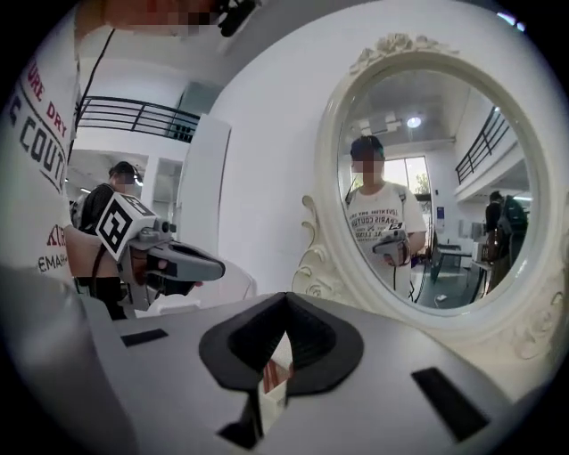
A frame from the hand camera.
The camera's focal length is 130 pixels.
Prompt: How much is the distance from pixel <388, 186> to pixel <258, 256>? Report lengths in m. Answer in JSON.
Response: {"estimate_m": 0.496}

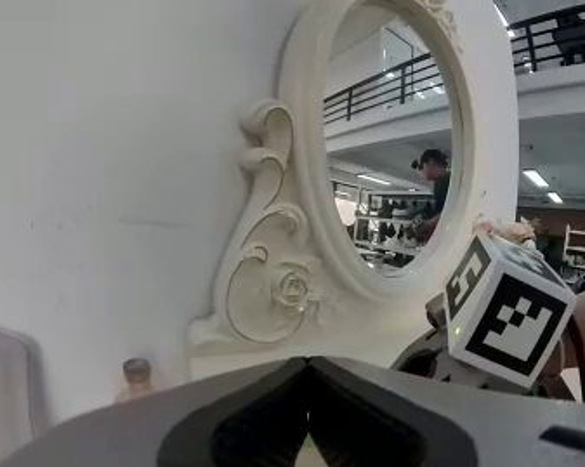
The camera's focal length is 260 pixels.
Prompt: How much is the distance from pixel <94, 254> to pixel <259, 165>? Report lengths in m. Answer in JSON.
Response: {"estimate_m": 0.228}

